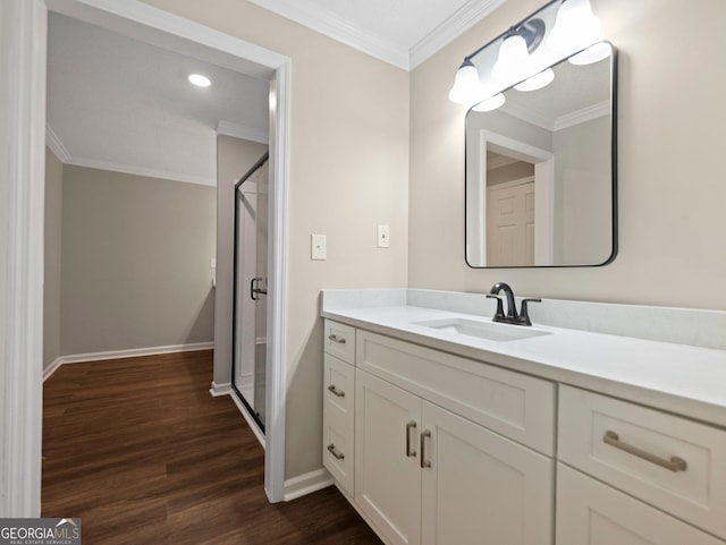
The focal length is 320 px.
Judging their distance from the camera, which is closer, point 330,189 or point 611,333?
point 611,333

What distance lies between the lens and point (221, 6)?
54.3 inches

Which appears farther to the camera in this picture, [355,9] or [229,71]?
[229,71]

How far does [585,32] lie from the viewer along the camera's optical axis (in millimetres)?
1124

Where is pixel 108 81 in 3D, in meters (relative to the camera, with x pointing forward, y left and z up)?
(2.13, 1.67, 1.26)

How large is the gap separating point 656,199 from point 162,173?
4.73 meters

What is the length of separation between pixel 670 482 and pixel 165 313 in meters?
4.77

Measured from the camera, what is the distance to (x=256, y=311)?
2504mm

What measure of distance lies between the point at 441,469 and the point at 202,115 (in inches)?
114

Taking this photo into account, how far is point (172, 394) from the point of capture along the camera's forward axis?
2.79 m

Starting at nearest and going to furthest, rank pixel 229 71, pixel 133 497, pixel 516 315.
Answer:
pixel 516 315
pixel 133 497
pixel 229 71

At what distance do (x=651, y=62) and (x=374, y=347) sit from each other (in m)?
1.30

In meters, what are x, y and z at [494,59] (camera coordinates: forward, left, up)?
(1.47, -0.60, 0.97)

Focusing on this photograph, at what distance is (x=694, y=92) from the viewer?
941mm

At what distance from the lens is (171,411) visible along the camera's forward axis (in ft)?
8.02

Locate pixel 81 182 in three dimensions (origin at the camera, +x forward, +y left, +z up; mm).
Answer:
(3695, 3211, 1021)

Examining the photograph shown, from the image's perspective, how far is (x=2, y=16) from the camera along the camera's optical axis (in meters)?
0.97

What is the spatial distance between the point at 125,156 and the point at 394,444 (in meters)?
4.16

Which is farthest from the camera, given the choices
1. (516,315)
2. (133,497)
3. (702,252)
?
(133,497)

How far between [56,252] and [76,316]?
777 mm

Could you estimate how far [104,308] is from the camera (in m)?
3.87

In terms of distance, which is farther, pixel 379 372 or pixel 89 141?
pixel 89 141

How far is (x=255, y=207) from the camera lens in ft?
8.40
